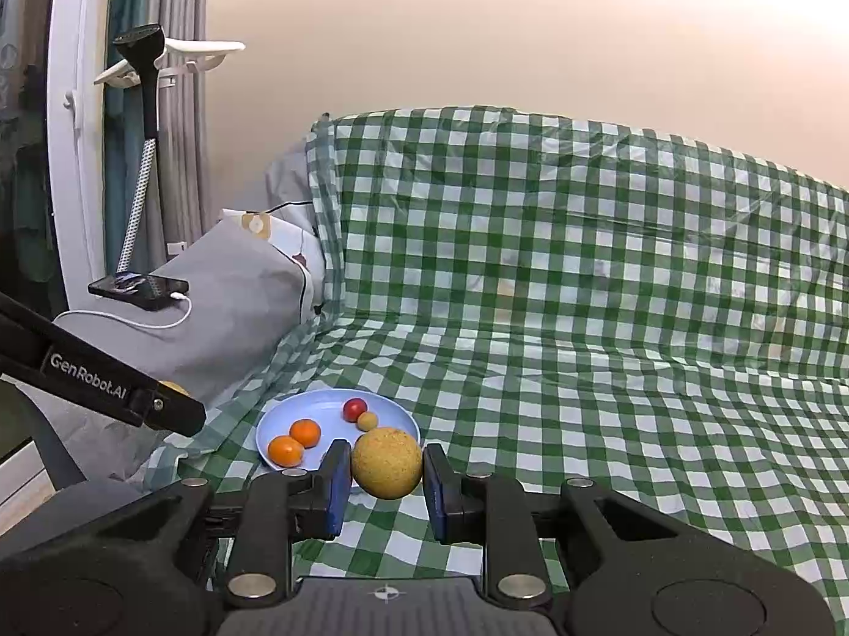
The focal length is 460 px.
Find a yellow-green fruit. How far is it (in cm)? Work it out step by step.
Location: (386, 459)
Edges: (386, 427), (386, 498)
Size in pixels = 498 - 427 = 71 px
Physical size ≈ 2.2 cm
Distance = focal length × physical size / size in pixels = 460 × 2.2 / 71 = 14.3 cm
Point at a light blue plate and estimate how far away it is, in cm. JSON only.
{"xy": [322, 406], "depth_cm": 60.1}
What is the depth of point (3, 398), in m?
0.91
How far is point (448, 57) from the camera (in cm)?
86.1
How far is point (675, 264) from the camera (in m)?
0.73
